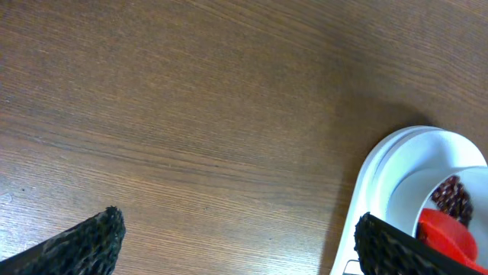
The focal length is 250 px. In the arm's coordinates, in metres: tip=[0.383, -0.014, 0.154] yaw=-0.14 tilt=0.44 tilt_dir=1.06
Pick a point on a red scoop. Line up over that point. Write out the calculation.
Red scoop: at (447, 236)
Going straight down, the gripper lands at: (216, 163)
Gap right in the image ~ 0.190 m
Gap up in the image ~ -0.053 m
Image right, in the arm's axes = (cos(yaw), sin(yaw)) = (cos(-0.14), sin(-0.14)) = (0.990, -0.140)
Image up, in the arm's axes = (-sin(yaw), cos(yaw)) = (0.140, 0.990)
Move = gap right * image right + gap up * image up = 0.190 * (0.990, -0.140) + (-0.053) * (0.140, 0.990) = (0.181, -0.079) m
Target = tip + move = (0.383, -0.014) + (0.181, -0.079) = (0.564, -0.093) m
Length of the move = sqrt(0.181**2 + (-0.079)**2) = 0.197 m
Lined up before the move (within 0.02 m)? 0.197 >= 0.02, so no
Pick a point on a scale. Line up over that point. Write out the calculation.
Scale: at (422, 147)
Going straight down, the gripper lands at: (216, 163)
Gap right in the image ~ 0.209 m
Gap up in the image ~ 0.018 m
Image right, in the arm's axes = (cos(yaw), sin(yaw)) = (cos(-0.14), sin(-0.14)) = (0.990, -0.140)
Image up, in the arm's axes = (-sin(yaw), cos(yaw)) = (0.140, 0.990)
Move = gap right * image right + gap up * image up = 0.209 * (0.990, -0.140) + 0.018 * (0.140, 0.990) = (0.209, -0.011) m
Target = tip + move = (0.383, -0.014) + (0.209, -0.011) = (0.592, -0.025) m
Length of the move = sqrt(0.209**2 + (-0.011)**2) = 0.209 m
Lined up before the move (within 0.02 m)? 0.209 >= 0.02, so no
